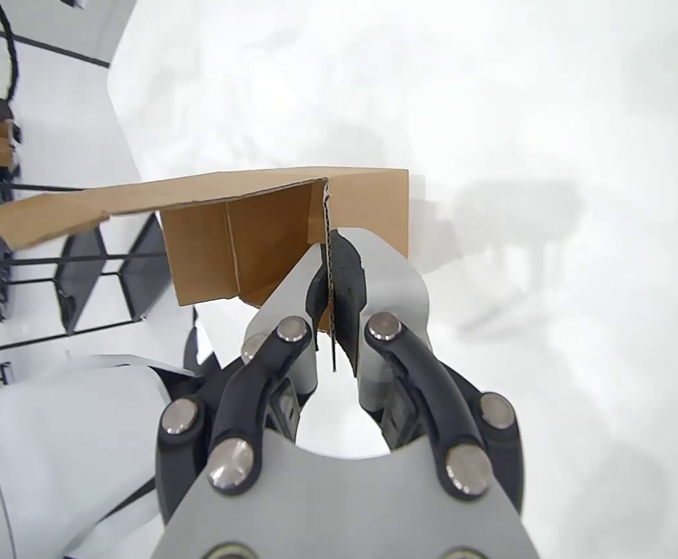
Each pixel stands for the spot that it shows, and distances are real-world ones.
**How distant is the point at 615,171 from the point at 354,532? Tell me briefly.**
About 20 centimetres apart.

**Estimate the distance between the camera and the point at 615,171. Answer in a sentence.**
It's 15 centimetres away.

**Compute the depth of the point at 635,54 in camera coordinates. Tell me briefly.**
Depth: 14 centimetres.

**If you measured from the camera, would the point at 116,393 or the point at 389,152 be closer? Answer in a sentence.**
That would be the point at 389,152.

